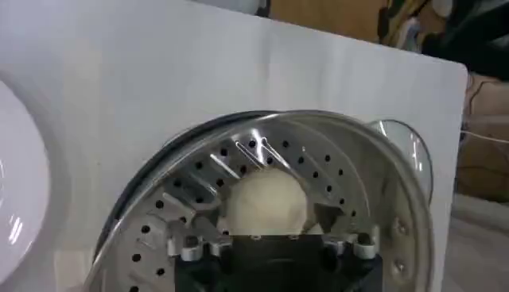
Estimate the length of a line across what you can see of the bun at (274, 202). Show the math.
True size ≈ 7.0 cm
Edges: (227, 202), (308, 202)
Size in pixels = 308 - 227 = 81 px
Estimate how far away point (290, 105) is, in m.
0.42
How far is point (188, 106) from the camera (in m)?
0.36
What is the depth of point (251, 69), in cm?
38.8
